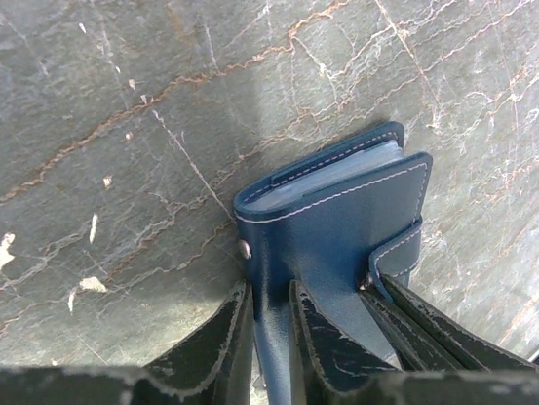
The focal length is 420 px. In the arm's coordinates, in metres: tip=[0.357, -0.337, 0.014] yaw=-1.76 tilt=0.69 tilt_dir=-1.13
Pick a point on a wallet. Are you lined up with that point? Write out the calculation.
Wallet: at (329, 214)
Where the gripper would land if lowered vertically: (269, 288)
Offset right in the picture ≈ 0.017 m
Offset up in the picture ≈ 0.029 m
Picture right, in the arm's axes = (cos(yaw), sin(yaw)) = (cos(-1.76), sin(-1.76)) = (-0.188, -0.982)
Picture up, in the arm's axes = (-sin(yaw), cos(yaw)) = (0.982, -0.188)
Move = offset right · picture right + offset up · picture up = 0.017 · (-0.188, -0.982) + 0.029 · (0.982, -0.188) = (0.025, -0.022) m
New position = tip + move = (0.357, -0.337) + (0.025, -0.022) = (0.382, -0.359) m
Distance to move = √(0.025² + (-0.022)²) = 0.033 m
Lined up (within 0.02 m)? 0.033 ≥ 0.02, so no
